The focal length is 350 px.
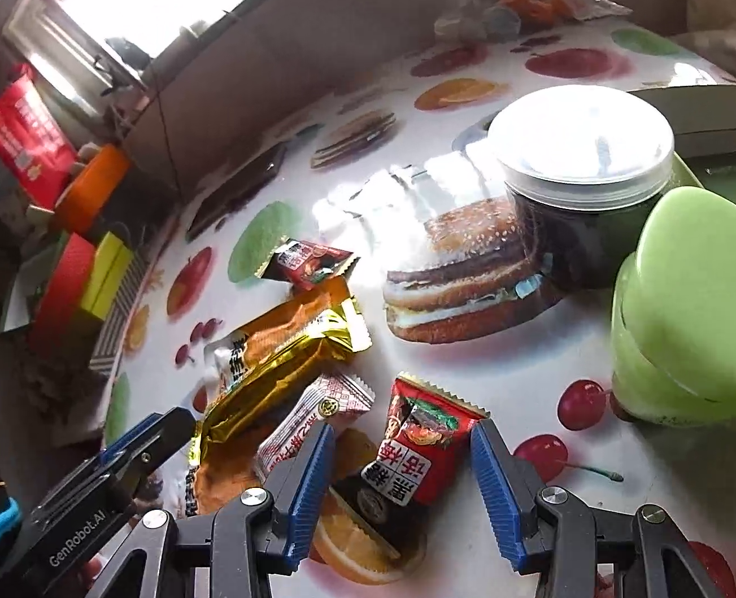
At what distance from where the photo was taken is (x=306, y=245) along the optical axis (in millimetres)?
221

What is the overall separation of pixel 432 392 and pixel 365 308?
0.07 meters

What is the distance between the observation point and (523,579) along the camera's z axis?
8.0 cm

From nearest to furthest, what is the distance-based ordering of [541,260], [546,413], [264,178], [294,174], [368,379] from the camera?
1. [546,413]
2. [541,260]
3. [368,379]
4. [294,174]
5. [264,178]

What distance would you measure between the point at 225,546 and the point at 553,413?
0.11 m

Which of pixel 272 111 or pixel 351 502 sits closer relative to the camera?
pixel 351 502

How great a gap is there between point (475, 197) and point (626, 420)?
5.47 inches

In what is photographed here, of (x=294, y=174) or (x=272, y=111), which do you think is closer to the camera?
(x=294, y=174)

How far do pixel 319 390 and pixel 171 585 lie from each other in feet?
0.34

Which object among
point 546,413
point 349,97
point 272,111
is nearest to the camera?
point 546,413

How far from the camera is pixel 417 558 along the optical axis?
0.10 metres

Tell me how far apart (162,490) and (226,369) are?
0.388ft

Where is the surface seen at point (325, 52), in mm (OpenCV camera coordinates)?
(-74, -383, 438)

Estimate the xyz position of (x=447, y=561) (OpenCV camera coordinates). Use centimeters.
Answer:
(2.7, 9.4, 9.7)

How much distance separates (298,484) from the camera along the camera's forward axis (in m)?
0.08

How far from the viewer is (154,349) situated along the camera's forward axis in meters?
0.31

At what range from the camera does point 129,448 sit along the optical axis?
0.408 feet

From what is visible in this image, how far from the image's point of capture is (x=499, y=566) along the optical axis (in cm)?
8.7

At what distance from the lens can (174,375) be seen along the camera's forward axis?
0.26 m

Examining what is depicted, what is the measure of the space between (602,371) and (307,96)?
560 millimetres

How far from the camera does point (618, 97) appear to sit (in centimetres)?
9.1

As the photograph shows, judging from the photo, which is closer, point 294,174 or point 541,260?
point 541,260

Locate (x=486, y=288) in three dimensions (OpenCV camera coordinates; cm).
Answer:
(5.3, -0.5, 15.0)
